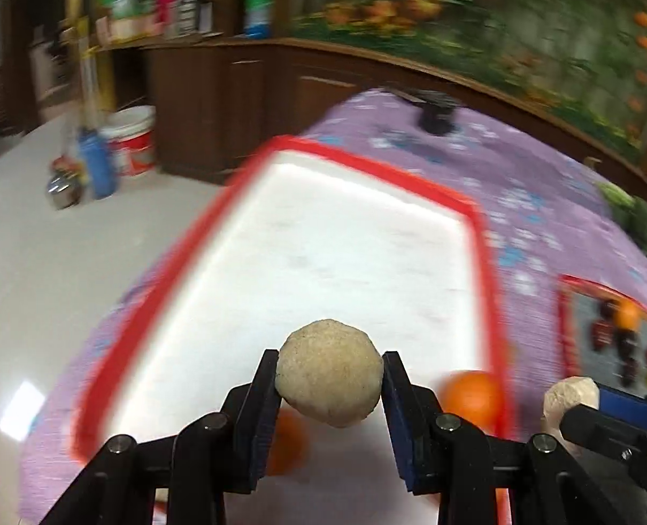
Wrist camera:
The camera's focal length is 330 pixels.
The camera sees the round pale chunk at (329, 373) at a depth of 103 mm.
The distance from the red-rimmed tray at (483, 255) to the round pale chunk at (329, 373) is 194 mm.
Looking through the camera, the red-rimmed tray at (483, 255) is about 244 mm away.
Comparing the surface at (565, 146) with the surface at (370, 274), the nearer to the camera is the surface at (370, 274).
The range from the camera to the surface at (522, 418) is 170 mm.
Of the surface at (423, 224) and the surface at (197, 165), the one nearer the lens is the surface at (423, 224).
The surface at (565, 146) and the surface at (498, 323) sit about 1355 mm from each other.
The range from the camera to the surface at (332, 20) is 1096 mm.
